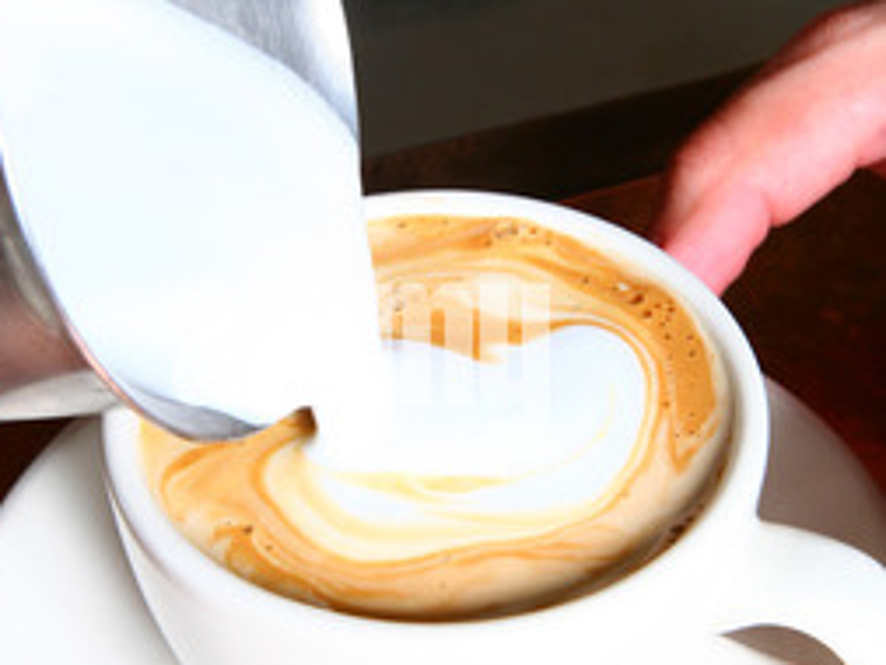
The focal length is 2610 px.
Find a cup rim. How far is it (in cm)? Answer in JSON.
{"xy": [600, 596], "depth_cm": 36.0}
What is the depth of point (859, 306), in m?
0.516
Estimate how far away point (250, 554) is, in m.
0.384
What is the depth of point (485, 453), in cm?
39.0
